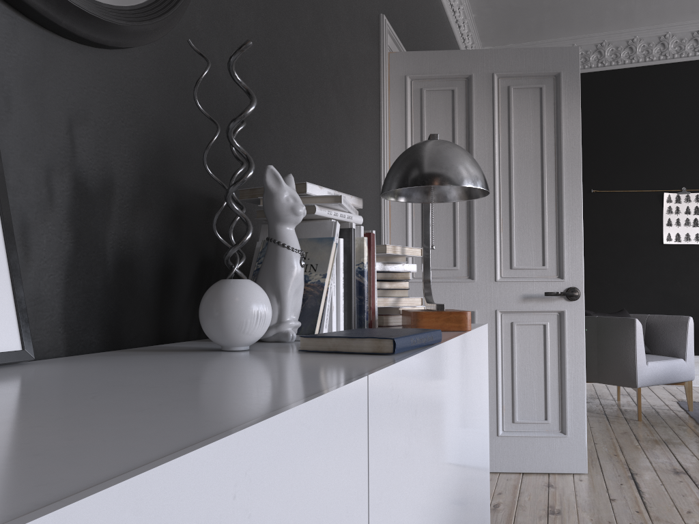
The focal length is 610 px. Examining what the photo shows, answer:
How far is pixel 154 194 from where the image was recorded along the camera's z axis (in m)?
1.42

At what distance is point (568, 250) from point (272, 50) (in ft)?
6.81

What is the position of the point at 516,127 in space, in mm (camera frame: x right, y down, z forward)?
(943, -831, 3421)

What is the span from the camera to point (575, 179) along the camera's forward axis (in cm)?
337

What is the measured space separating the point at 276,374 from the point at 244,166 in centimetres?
61

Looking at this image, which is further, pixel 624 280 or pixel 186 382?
pixel 624 280

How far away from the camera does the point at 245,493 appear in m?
0.46

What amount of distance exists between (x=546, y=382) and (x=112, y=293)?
268 cm

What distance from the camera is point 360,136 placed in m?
2.94

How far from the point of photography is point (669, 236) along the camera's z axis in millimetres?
6580

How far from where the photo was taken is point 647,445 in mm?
3939

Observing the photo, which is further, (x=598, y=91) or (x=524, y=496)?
(x=598, y=91)

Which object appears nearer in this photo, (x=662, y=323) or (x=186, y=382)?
(x=186, y=382)

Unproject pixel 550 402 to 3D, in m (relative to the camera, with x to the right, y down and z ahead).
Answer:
(1.11, 0.71, 3.35)

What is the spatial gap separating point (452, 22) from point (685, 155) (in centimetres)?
303

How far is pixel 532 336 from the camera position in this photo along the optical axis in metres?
3.37

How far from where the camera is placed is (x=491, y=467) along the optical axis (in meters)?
3.34

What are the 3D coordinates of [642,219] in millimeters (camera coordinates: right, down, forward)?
(3237, -605, 6682)

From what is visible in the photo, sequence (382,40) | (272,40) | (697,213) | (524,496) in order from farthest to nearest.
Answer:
1. (697,213)
2. (382,40)
3. (524,496)
4. (272,40)

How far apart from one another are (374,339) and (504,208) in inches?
100

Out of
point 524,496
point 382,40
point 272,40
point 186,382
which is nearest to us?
point 186,382

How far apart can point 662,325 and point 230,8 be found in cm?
478

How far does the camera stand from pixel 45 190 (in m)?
1.11
